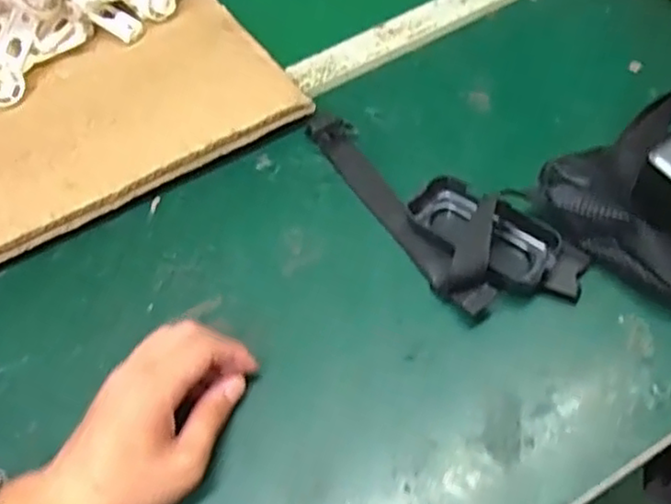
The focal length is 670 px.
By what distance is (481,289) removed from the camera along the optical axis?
0.47 m

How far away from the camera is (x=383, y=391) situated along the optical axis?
45.2 cm

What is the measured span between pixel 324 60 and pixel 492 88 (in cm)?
15.9

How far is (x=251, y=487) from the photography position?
1.394 feet

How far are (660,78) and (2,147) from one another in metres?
0.58

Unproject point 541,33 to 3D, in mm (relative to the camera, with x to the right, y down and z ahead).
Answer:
(195, -206, 636)

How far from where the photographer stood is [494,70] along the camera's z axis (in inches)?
24.33

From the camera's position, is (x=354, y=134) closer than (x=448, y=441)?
No

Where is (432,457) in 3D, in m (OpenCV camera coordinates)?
(0.061, 0.130, 0.426)

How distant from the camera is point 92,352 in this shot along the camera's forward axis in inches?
19.06

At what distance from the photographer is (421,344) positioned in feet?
1.53

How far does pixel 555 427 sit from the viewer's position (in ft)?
1.40

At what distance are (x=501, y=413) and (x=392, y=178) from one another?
211mm

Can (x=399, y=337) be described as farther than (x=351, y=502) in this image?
Yes

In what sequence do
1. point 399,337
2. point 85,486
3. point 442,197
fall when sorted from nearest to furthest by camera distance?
point 85,486, point 399,337, point 442,197

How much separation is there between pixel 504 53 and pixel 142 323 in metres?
0.40

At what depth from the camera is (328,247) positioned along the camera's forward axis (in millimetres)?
523

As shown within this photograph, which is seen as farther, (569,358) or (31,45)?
(31,45)

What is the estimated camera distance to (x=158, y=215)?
1.801 ft

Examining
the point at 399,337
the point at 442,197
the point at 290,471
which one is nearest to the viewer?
the point at 290,471

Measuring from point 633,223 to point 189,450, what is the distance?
0.33m

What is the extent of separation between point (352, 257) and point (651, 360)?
8.59 inches

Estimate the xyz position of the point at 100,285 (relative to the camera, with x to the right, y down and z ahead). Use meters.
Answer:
(-0.181, 0.026, 0.519)
